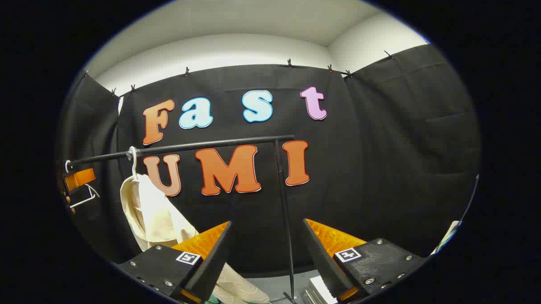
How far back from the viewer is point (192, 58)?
946 millimetres

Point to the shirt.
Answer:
(149, 214)

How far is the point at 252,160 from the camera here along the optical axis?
0.855m

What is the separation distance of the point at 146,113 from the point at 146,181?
101.5 cm

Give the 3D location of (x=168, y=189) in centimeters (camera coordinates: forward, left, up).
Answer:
(71.6, 64.7, -26.9)

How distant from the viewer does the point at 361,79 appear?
3.088 feet

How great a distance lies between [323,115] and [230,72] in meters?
0.825

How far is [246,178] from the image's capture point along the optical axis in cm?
84.0

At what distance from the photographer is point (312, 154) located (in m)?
0.956

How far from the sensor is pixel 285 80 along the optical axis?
3.274ft

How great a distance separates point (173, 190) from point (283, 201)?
724mm

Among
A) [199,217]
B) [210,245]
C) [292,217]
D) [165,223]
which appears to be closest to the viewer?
[210,245]

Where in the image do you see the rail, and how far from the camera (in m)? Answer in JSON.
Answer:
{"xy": [182, 147], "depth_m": 0.319}

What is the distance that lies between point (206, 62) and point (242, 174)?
1169 millimetres

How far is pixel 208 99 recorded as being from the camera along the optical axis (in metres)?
0.892

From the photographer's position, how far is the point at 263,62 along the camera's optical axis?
1.060 meters

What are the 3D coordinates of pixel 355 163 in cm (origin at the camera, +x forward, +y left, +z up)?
(100.9, -69.0, -10.5)

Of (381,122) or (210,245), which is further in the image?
(381,122)

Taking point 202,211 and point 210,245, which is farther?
point 202,211
